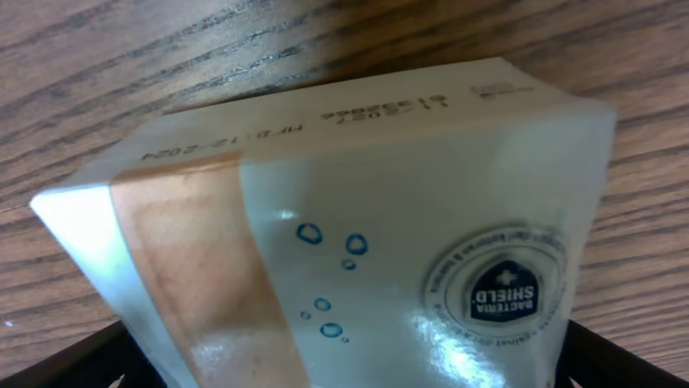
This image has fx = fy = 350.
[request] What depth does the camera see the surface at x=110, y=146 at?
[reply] ~8.2 cm
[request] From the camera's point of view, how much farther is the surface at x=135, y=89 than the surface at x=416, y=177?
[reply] ~3.1 cm
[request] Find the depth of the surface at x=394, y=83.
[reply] ~6.8 cm
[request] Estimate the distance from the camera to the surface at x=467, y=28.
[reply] ~7.1 cm
